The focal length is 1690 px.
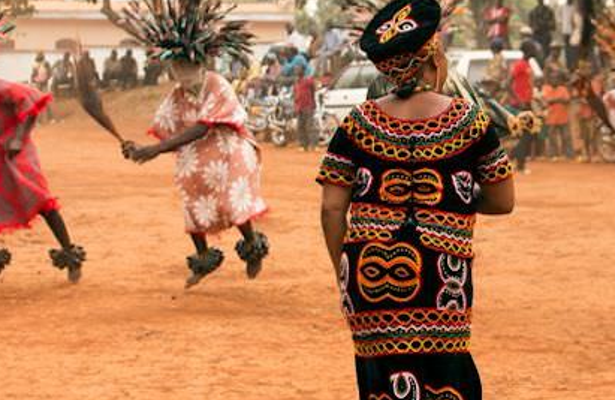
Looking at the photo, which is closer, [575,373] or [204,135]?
[575,373]

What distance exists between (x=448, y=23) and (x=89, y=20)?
63.9m

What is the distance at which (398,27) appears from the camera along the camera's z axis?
5.41 m

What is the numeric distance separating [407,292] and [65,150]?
2797 cm

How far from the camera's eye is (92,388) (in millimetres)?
8575

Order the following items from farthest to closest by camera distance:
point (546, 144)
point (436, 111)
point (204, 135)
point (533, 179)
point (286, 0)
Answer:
point (286, 0)
point (546, 144)
point (533, 179)
point (204, 135)
point (436, 111)

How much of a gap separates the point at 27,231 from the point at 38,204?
5192 mm

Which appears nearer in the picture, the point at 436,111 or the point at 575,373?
the point at 436,111

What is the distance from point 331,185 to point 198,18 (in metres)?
6.47

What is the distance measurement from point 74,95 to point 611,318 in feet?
138

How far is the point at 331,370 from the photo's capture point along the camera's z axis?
9.08m

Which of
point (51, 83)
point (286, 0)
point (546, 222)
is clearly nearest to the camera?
point (546, 222)

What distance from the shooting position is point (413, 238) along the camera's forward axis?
17.4ft

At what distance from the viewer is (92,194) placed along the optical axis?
2125cm

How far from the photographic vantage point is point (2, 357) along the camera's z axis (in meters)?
9.51

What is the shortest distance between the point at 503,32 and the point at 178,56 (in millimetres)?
22594

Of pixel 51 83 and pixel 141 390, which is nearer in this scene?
pixel 141 390

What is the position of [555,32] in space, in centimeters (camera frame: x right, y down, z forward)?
(527, -356, 3578)

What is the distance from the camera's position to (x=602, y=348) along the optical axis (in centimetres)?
974

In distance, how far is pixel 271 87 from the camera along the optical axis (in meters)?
34.8

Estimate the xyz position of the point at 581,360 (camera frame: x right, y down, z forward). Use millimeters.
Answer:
(1523, 891, 9349)

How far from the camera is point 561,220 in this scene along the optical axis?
16967 millimetres

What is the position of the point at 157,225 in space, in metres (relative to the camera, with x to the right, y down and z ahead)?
(-1.50, 0.26, 17.10)
